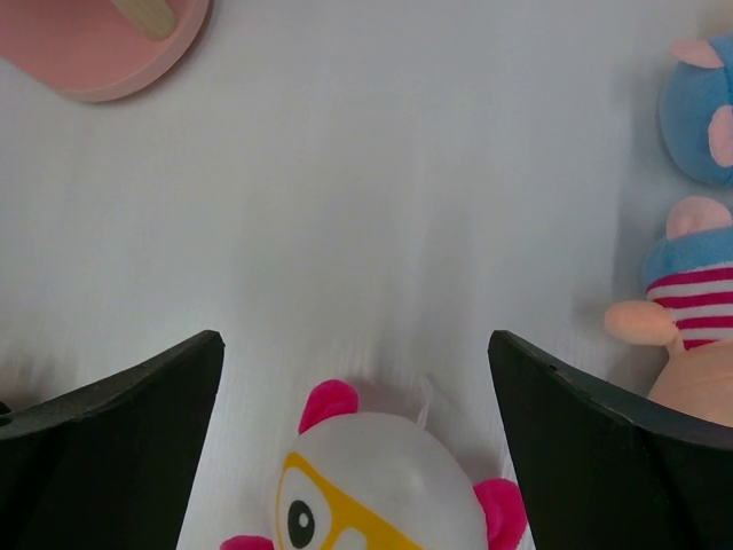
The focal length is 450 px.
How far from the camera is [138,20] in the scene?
32.6 cm

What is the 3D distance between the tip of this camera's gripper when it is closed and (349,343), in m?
0.15

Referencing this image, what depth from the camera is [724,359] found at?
202 mm

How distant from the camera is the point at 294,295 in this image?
0.31m

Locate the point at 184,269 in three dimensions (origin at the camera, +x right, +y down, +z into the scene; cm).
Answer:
(-13.5, -0.7, 33.4)

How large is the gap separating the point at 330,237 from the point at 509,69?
0.574ft

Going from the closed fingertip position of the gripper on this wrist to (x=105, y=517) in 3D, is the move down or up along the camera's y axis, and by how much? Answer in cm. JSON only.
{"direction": "down", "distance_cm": 2.4}

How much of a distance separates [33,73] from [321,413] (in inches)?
14.43

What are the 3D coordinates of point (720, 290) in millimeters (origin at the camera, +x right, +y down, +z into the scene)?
(169, 6, 211)

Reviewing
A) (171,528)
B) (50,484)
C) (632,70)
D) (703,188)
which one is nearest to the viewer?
(50,484)

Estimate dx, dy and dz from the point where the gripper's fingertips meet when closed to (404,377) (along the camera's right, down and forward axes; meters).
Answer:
(0.029, 0.044, 0.142)

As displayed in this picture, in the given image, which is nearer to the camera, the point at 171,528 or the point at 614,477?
the point at 614,477

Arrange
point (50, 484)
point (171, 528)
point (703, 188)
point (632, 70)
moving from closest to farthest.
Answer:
point (50, 484) < point (171, 528) < point (703, 188) < point (632, 70)

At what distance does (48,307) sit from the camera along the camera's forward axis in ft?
1.15

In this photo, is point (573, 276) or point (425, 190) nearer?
point (573, 276)

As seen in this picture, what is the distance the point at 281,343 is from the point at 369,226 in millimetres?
101

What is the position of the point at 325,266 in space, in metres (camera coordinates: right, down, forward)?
(-0.028, -0.009, 0.314)

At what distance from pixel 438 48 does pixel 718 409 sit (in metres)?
0.28

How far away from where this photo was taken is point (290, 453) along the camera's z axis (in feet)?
0.78

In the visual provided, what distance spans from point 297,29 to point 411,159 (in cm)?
14.9

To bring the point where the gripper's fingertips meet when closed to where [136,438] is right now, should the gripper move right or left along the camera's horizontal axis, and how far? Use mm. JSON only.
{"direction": "left", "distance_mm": 44}

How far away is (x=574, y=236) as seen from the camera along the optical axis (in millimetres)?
288

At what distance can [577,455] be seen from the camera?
90 millimetres

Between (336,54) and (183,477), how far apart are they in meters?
0.32

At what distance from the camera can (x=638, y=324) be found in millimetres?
234

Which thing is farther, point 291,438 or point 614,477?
point 291,438

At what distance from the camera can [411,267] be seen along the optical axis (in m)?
0.30
